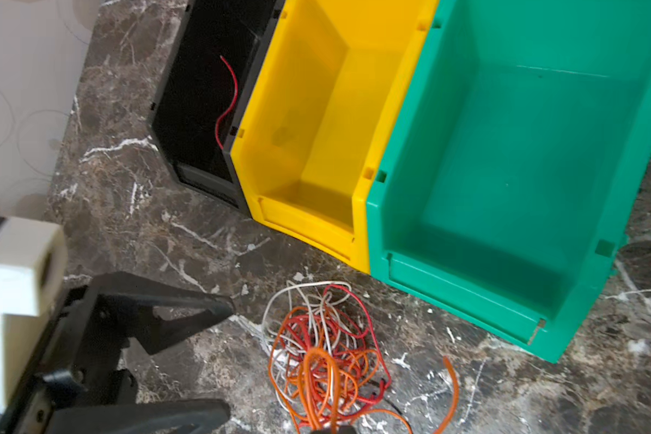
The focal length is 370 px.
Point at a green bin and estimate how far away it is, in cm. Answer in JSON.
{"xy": [553, 65], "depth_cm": 24.4}
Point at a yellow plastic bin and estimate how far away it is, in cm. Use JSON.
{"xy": [335, 74], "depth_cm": 33.0}
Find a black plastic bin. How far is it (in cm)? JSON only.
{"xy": [233, 6], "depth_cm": 34.5}
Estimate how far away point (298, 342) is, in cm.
30.8
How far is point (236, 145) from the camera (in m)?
0.275
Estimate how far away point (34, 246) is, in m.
0.155
